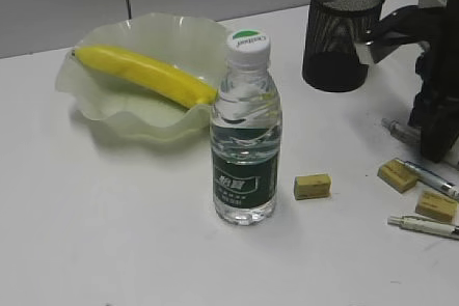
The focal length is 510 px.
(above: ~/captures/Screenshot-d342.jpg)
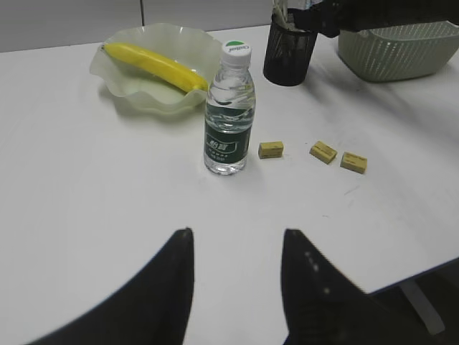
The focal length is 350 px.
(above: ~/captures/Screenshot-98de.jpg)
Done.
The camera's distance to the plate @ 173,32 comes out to 0.611 metres.
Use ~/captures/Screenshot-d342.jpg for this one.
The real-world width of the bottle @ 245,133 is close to 0.056 metres.
